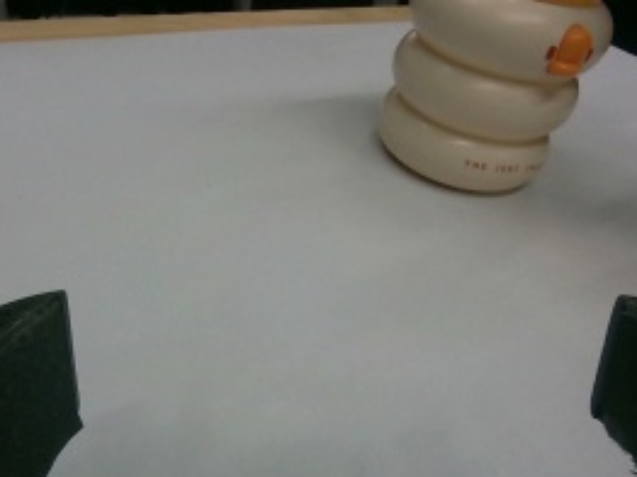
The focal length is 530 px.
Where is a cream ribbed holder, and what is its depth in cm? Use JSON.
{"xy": [494, 54], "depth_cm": 24.8}
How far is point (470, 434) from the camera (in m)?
0.185
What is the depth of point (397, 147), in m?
0.302
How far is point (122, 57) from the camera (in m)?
0.363
